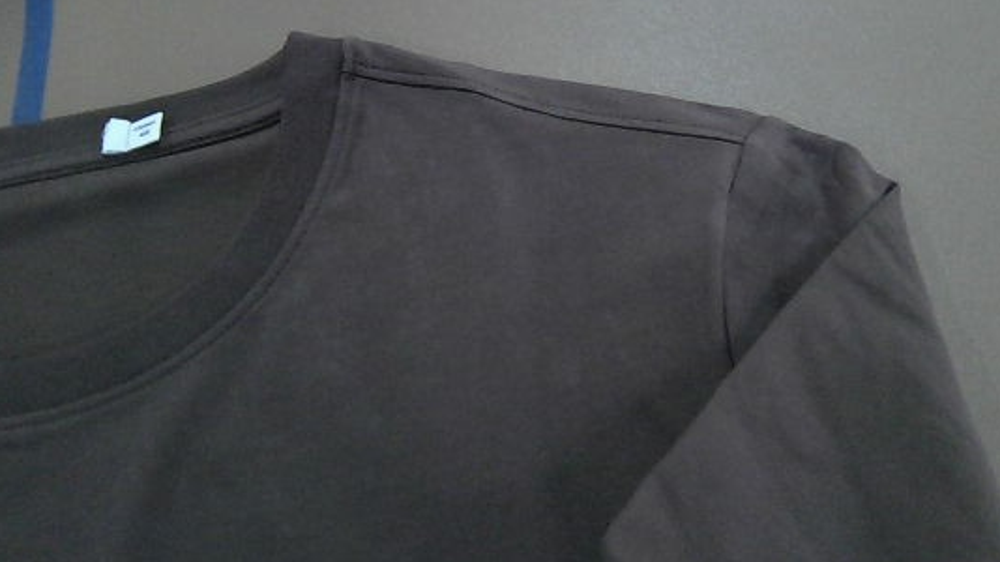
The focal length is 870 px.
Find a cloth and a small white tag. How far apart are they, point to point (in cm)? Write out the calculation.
Cloth: pixel (439, 351), depth ~ 23.9 cm
Small white tag: pixel (122, 135), depth ~ 28.0 cm
Offset across the image ~ 12.3 cm
Depth offset = 28.0 - 23.9 = 4.1 cm
Straight-line distance = sqrt(offset across the image**2 + depth offset**2) = sqrt(12.3**2 + 4.1**2) = 13.0 cm
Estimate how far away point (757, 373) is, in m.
0.229
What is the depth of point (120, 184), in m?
0.272
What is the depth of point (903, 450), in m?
0.217
